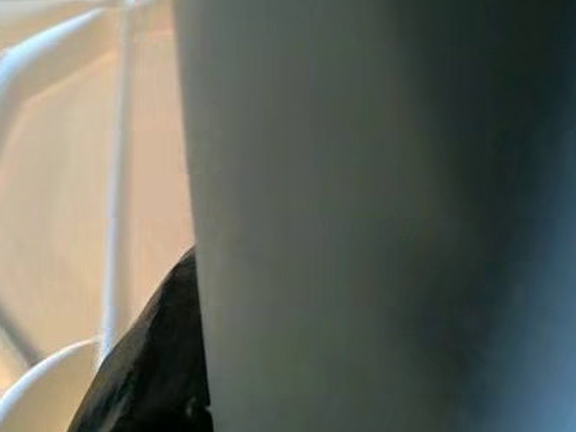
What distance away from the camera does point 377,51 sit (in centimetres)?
3.9

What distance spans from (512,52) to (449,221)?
14mm

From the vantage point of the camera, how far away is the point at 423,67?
1.56 inches

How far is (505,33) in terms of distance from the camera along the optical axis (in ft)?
0.126

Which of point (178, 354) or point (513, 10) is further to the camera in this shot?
point (178, 354)

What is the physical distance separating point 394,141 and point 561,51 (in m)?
0.014

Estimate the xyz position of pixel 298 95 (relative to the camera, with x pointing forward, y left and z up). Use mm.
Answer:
(41, -1, 9)

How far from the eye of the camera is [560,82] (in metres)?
0.039

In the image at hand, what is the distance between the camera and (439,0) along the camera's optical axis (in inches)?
1.49

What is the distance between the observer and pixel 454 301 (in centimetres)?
4.9

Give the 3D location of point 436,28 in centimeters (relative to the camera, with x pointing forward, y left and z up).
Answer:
(3.9, -1.1, 1.4)

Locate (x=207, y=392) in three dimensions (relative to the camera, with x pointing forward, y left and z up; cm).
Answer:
(6.2, 0.9, -1.9)

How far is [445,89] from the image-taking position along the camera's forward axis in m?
0.040

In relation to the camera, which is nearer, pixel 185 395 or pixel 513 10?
pixel 513 10

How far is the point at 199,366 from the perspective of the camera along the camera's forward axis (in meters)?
0.063

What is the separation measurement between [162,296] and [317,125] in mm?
40

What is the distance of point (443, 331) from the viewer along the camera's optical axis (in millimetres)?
50
